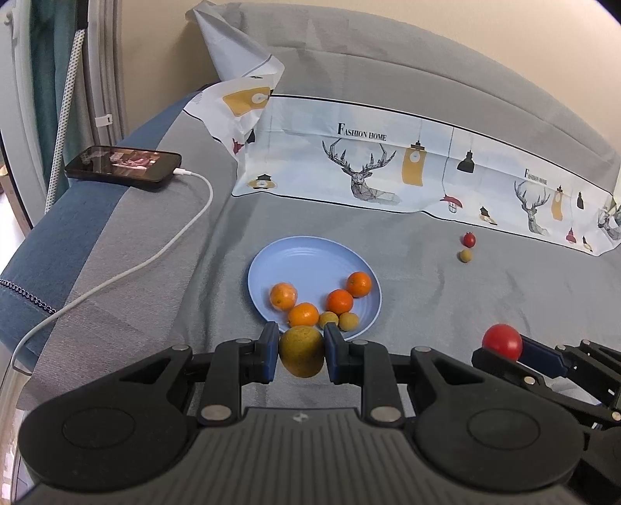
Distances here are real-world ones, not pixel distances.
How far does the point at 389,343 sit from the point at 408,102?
57.5cm

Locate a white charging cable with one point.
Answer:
(155, 256)

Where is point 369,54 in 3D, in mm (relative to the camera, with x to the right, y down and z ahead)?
(157, -485, 546)

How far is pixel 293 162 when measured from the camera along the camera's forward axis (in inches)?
27.06

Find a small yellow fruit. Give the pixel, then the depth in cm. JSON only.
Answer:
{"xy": [465, 256], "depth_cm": 53.6}

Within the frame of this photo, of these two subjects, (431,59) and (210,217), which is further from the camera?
(431,59)

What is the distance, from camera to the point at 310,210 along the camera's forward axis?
57.9 cm

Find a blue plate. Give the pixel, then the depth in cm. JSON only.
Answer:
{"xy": [311, 256], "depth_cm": 46.9}

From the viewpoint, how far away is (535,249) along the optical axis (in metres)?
0.62

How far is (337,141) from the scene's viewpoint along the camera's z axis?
0.67 metres

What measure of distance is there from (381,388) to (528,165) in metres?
0.96

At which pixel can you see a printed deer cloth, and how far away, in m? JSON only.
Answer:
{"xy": [388, 167], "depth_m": 0.708}

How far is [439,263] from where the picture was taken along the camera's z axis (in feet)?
1.72

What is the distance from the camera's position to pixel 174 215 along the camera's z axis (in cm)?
29.7

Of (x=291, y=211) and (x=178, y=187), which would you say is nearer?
(x=178, y=187)

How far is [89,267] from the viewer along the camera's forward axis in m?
0.20

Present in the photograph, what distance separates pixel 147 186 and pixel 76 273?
0.14m

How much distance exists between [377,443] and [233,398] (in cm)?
3.8

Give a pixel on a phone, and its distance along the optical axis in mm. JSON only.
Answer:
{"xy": [123, 167], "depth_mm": 294}

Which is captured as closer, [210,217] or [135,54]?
[210,217]

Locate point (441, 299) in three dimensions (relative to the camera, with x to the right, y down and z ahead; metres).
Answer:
(0.241, 0.070, 0.459)

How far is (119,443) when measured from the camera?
1.66 inches

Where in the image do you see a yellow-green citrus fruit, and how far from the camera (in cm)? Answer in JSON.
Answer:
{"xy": [302, 350], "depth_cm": 12.6}
